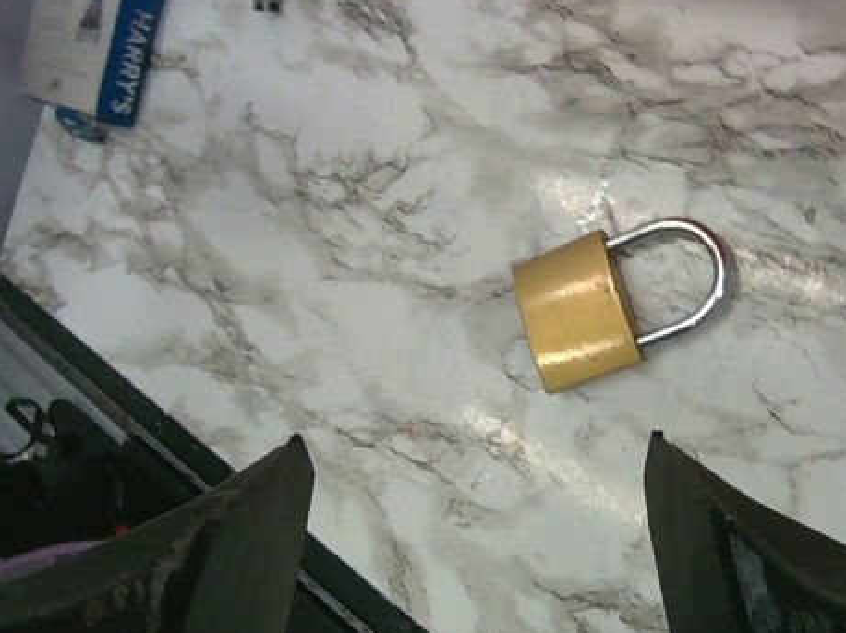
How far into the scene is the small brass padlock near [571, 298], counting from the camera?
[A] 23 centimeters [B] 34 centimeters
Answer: B
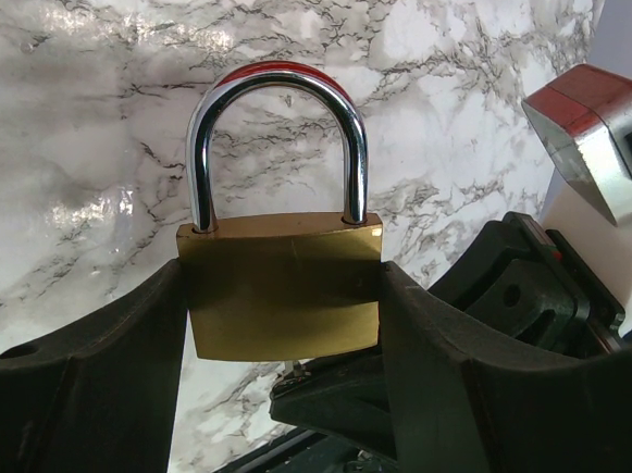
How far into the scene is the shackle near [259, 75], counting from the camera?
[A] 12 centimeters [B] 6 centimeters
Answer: A
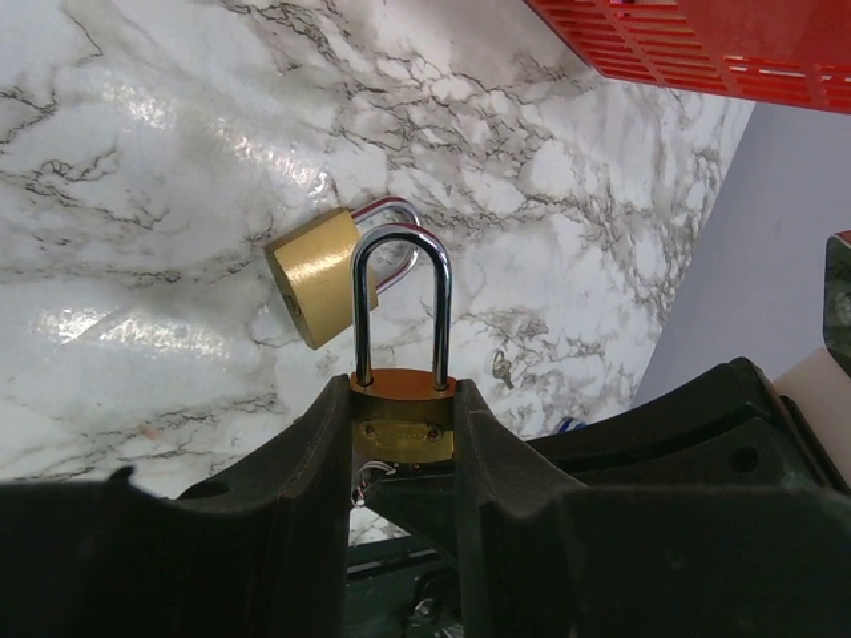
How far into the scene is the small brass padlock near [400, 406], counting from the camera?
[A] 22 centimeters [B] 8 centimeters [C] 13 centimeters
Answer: C
